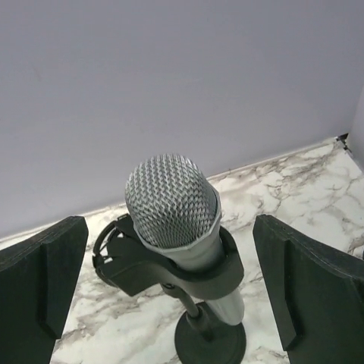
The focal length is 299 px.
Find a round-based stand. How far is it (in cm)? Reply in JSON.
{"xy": [211, 342], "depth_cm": 44.4}
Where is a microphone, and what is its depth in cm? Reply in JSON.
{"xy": [171, 201], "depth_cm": 13.8}
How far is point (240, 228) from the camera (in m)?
0.57
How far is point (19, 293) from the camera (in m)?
0.09
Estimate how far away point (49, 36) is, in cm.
38.2
